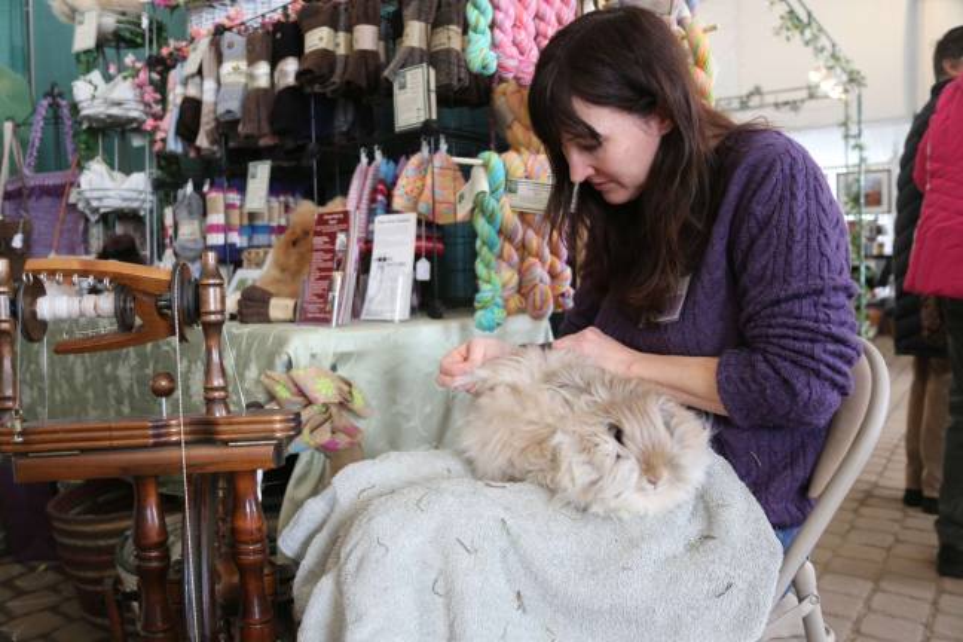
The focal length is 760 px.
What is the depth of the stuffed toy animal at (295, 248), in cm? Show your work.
Edge pixels: (337, 196), (284, 297)
True size ≈ 35.9 cm
Size in pixels = √((337 - 284)² + (297 - 196)²) = 114 px
Depth = focal length × true size / size in pixels = 760 × 35.9 / 114 = 239.3 cm
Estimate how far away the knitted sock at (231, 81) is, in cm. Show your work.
Edge pixels: (235, 31), (229, 121)
True size ≈ 35.0 cm
Size in pixels = √((235 - 229)² + (121 - 31)²) = 90 px
Depth = focal length × true size / size in pixels = 760 × 35.0 / 90 = 295.6 cm
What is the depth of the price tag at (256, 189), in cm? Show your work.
Edge pixels: (260, 160), (255, 212)
True size ≈ 19.6 cm
Size in pixels = √((260 - 255)² + (212 - 160)²) = 52 px
Depth = focal length × true size / size in pixels = 760 × 19.6 / 52 = 286.5 cm
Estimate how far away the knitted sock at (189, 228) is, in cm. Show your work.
Edge pixels: (189, 187), (189, 261)
True size ≈ 31.9 cm
Size in pixels = 261 - 187 = 74 px
Depth = focal length × true size / size in pixels = 760 × 31.9 / 74 = 327.6 cm
